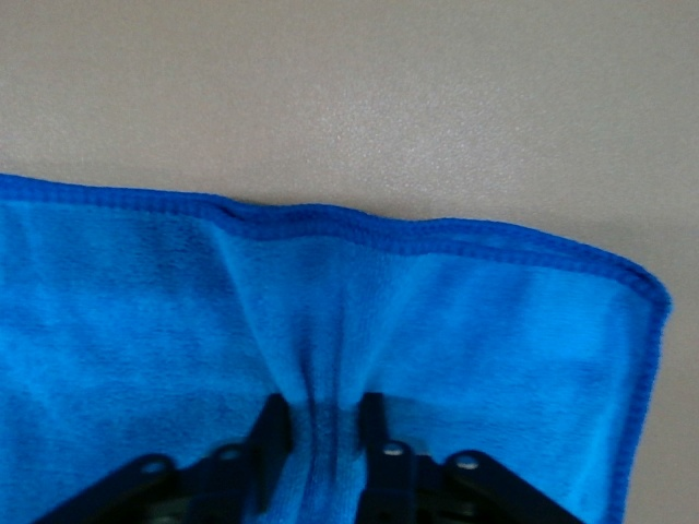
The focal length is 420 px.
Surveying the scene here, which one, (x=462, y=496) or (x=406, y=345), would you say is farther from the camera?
(x=406, y=345)

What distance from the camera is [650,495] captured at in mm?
156

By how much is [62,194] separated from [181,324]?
0.182ft

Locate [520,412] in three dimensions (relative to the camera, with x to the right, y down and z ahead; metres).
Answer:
(0.059, 0.052, 0.148)

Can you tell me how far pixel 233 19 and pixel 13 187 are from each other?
8.7 centimetres

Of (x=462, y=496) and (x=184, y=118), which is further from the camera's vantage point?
(x=184, y=118)

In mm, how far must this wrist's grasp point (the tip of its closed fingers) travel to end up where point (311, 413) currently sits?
24

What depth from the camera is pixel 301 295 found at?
0.453 feet

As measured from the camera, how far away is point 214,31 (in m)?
0.13

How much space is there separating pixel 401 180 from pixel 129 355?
10.7 centimetres

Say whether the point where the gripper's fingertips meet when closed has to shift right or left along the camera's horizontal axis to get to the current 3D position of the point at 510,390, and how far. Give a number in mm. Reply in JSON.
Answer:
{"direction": "right", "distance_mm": 66}

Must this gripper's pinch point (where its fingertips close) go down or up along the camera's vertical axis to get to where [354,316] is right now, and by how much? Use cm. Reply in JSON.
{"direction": "up", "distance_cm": 4.3}

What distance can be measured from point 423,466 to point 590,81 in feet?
0.42

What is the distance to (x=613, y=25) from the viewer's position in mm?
131

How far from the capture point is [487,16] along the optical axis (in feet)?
0.43

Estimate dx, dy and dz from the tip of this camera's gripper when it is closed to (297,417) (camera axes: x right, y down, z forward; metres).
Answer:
(-0.008, -0.008, -0.022)

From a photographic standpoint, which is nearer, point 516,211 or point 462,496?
point 462,496

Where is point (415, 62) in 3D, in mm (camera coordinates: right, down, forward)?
(20, -63, 132)

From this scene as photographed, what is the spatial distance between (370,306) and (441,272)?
0.03m

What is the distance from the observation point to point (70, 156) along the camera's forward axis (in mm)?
134

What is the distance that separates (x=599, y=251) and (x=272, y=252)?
0.11 metres

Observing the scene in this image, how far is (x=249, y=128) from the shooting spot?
13.4 centimetres

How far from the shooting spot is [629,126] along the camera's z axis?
0.14 m

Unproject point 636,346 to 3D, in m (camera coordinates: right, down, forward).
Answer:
(0.100, 0.029, 0.147)

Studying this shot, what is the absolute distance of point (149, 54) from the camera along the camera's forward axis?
130 mm
